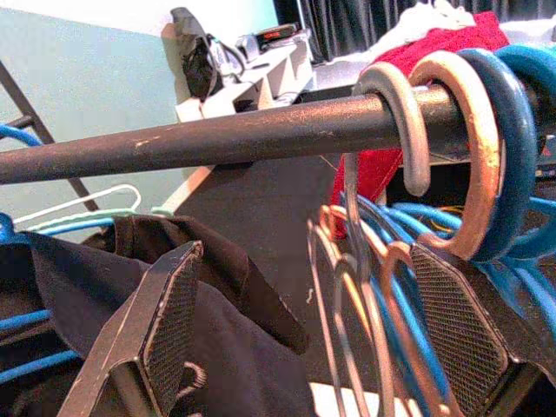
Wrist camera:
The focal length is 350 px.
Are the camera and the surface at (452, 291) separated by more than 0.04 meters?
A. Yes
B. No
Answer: A
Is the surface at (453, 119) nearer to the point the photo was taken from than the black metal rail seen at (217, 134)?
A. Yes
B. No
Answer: A
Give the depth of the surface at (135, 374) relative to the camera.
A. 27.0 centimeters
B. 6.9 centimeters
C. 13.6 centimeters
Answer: B
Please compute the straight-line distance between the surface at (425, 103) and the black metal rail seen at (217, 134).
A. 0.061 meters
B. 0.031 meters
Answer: A
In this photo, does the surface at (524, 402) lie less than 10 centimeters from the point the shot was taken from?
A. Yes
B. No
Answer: A
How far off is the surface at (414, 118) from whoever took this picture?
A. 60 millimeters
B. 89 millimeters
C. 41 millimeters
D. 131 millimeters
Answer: B
